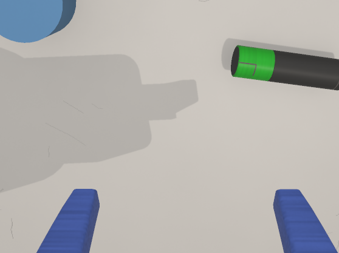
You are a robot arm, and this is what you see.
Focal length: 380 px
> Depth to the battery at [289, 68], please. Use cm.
16.8 centimetres.
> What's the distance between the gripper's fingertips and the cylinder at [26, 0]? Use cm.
9.3 centimetres.
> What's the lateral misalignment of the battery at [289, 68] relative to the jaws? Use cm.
Right by 4.5 centimetres.
